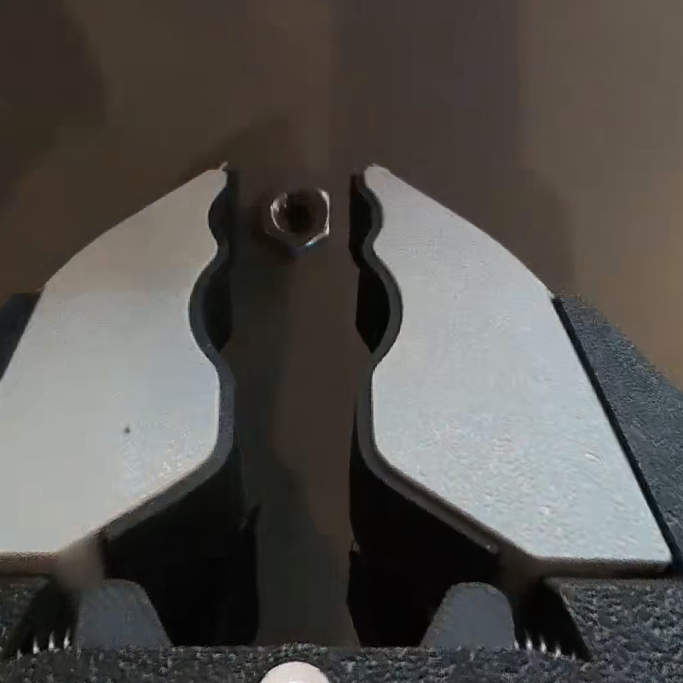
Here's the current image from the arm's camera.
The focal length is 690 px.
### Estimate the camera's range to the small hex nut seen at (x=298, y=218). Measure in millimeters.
about 164 millimeters

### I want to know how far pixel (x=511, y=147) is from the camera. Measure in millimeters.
about 172 millimeters

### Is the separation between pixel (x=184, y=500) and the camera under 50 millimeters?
no

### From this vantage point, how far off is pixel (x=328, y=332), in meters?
about 0.163 meters

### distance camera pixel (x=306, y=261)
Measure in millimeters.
about 165 millimeters

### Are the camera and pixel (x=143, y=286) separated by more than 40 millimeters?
yes

